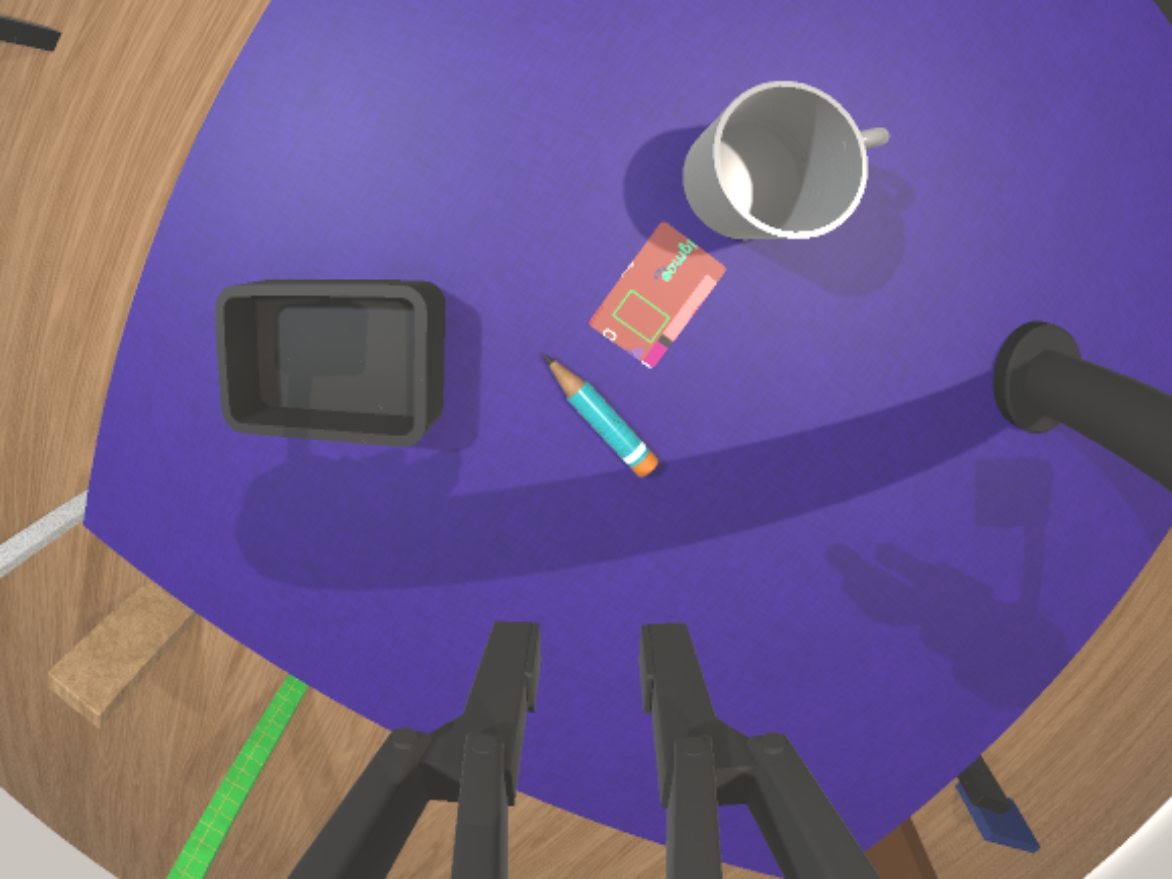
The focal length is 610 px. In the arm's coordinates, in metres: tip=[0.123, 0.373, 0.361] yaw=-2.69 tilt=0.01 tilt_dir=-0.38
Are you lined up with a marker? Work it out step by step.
Marker: at (604, 420)
Spot straight below the gripper: (595, 382)
Offset right in the picture: about 0.006 m
Offset up in the picture: about -0.022 m
Picture right, in the arm's axes = (cos(yaw), sin(yaw)) = (cos(-2.69), sin(-2.69)) = (-0.900, -0.436)
Picture up, in the arm's axes = (-sin(yaw), cos(yaw)) = (0.436, -0.900)
Move = offset right * picture right + offset up * picture up = 0.006 * (-0.900, -0.436) + (-0.022) * (0.436, -0.900) = (-0.015, 0.017) m
Goal = tip + move = (0.123, 0.373) + (-0.015, 0.017) = (0.108, 0.390) m
Length of the move = sqrt((-0.015)^2 + 0.017^2) = 0.023 m
Lined up (within 0.02 m)? 0.023 >= 0.02, so no
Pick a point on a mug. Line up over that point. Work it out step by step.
Mug: at (780, 165)
Spot straight below the gripper: (595, 382)
Offset right in the picture: about 0.122 m
Offset up in the picture: about 0.153 m
Picture right, in the arm's axes = (cos(yaw), sin(yaw)) = (cos(-2.69), sin(-2.69)) = (-0.900, -0.436)
Picture up, in the arm's axes = (-sin(yaw), cos(yaw)) = (0.436, -0.900)
Move = offset right * picture right + offset up * picture up = 0.122 * (-0.900, -0.436) + 0.153 * (0.436, -0.900) = (-0.043, -0.191) m
Goal = tip + move = (0.123, 0.373) + (-0.043, -0.191) = (0.080, 0.182) m
Length of the move = sqrt((-0.043)^2 + (-0.191)^2) = 0.196 m
Lined up already (within 0.02 m)? 0.196 >= 0.02, so no
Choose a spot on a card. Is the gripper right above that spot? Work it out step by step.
Card: at (656, 294)
Spot straight below the gripper: (595, 382)
Offset right in the picture: about 0.040 m
Offset up in the picture: about 0.060 m
Picture right, in the arm's axes = (cos(yaw), sin(yaw)) = (cos(-2.69), sin(-2.69)) = (-0.900, -0.436)
Picture up, in the arm's axes = (-sin(yaw), cos(yaw)) = (0.436, -0.900)
Move = offset right * picture right + offset up * picture up = 0.040 * (-0.900, -0.436) + 0.060 * (0.436, -0.900) = (-0.010, -0.071) m
Goal = tip + move = (0.123, 0.373) + (-0.010, -0.071) = (0.113, 0.302) m
Length of the move = sqrt((-0.010)^2 + (-0.071)^2) = 0.072 m
Lined up (within 0.02 m)? 0.072 >= 0.02, so no
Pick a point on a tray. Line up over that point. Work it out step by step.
Tray: at (332, 359)
Spot straight below the gripper: (595, 382)
Offset right in the picture: about -0.189 m
Offset up in the picture: about 0.020 m
Picture right, in the arm's axes = (cos(yaw), sin(yaw)) = (cos(-2.69), sin(-2.69)) = (-0.900, -0.436)
Picture up, in the arm's axes = (-sin(yaw), cos(yaw)) = (0.436, -0.900)
Move = offset right * picture right + offset up * picture up = -0.189 * (-0.900, -0.436) + 0.020 * (0.436, -0.900) = (0.179, 0.064) m
Goal = tip + move = (0.123, 0.373) + (0.179, 0.064) = (0.302, 0.437) m
Length of the move = sqrt(0.179^2 + 0.064^2) = 0.190 m
Lined up already (within 0.02 m)? 0.190 >= 0.02, so no
